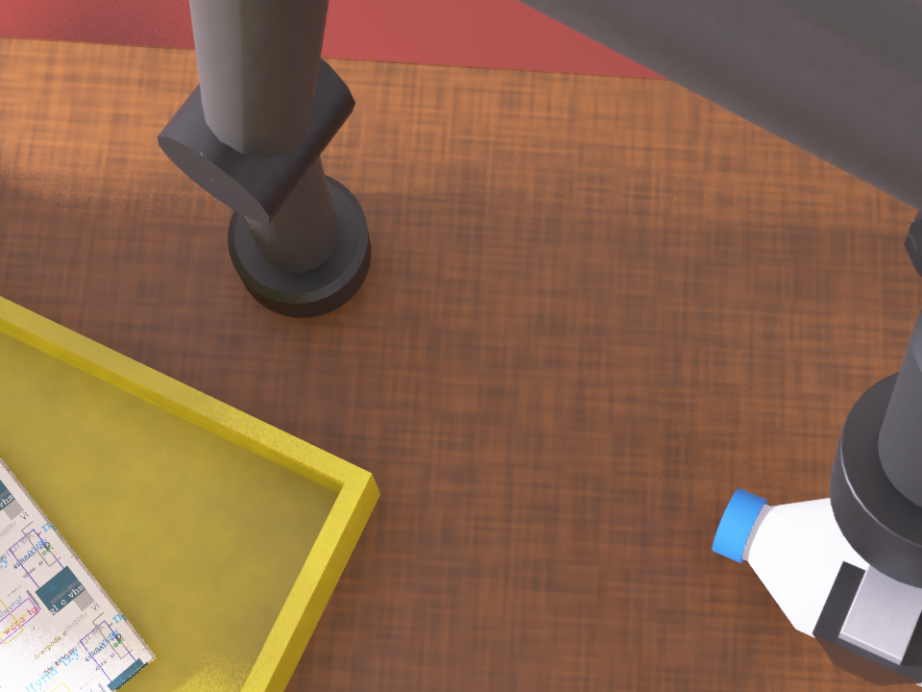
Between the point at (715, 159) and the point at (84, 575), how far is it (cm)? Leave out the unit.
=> 38.4
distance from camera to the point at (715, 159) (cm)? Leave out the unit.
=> 66.3
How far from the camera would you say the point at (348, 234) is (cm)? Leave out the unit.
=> 61.4
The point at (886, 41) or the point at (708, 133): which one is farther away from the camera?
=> point at (708, 133)
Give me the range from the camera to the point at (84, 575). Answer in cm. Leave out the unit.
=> 59.5
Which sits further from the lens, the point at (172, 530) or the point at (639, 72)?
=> point at (639, 72)
